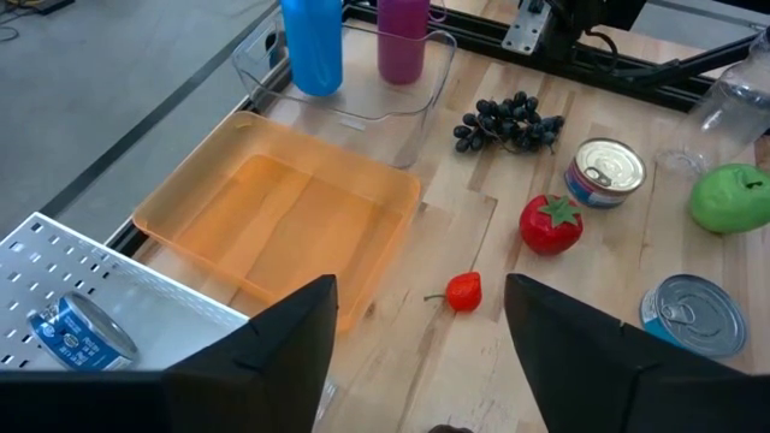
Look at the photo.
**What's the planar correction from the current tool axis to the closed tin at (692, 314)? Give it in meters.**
right by 0.294 m and down by 0.166 m

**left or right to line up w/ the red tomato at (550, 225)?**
right

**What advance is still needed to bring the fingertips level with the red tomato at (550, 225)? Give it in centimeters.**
around 28.7 cm

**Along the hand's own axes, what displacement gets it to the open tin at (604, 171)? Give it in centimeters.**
right by 25.2 cm, down by 5.0 cm and forward by 36.8 cm

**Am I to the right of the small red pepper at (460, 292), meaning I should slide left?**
no

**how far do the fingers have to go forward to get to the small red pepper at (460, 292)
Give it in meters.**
around 0.250 m

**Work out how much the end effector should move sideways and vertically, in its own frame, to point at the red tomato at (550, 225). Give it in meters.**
right by 0.160 m and down by 0.090 m

